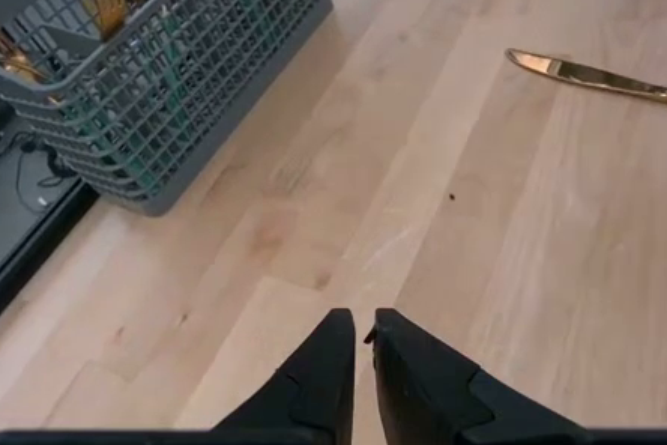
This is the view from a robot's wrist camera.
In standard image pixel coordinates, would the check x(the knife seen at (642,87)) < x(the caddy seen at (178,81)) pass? No.
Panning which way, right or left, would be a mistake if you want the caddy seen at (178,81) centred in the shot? Right.
